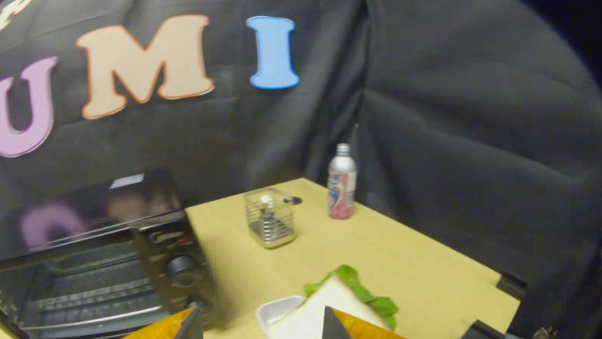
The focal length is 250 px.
1. I'd like to know the distance between point column 88, row 151 and point column 420, row 234. Use cm. Leave out the unit.
85.6
2. What's the spatial distance between point column 351, row 192 and point column 258, row 258 in cm? Leave out the unit.
26.7
3. Nearer to camera: point column 351, row 192, or point column 258, row 258?
point column 258, row 258
4. Out of point column 88, row 151 and point column 395, row 138, which one is the farther away?
point column 395, row 138
5. what is distance of point column 187, row 53 to the camera
Use cm. Leave out the unit.
59.4
